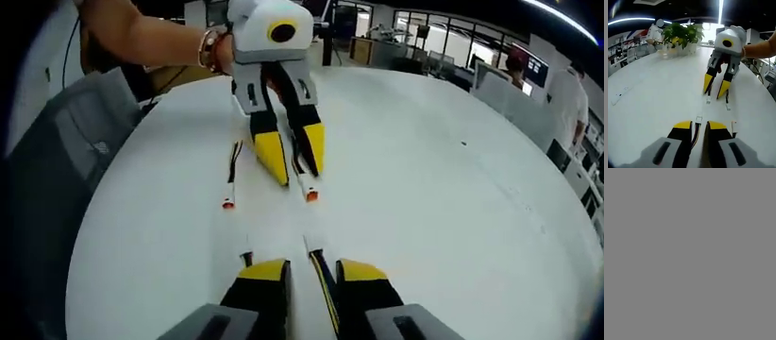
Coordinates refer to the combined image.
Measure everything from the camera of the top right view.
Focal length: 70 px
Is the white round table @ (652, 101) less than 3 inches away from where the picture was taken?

no

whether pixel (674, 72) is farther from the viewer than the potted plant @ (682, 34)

no

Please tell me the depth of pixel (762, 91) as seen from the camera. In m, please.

0.193 metres from the camera.

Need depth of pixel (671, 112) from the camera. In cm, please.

Estimated at 14.4 centimetres.

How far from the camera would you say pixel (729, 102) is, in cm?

16.7 centimetres, roughly.

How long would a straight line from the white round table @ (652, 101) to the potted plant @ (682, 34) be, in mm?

roughly 531 millimetres

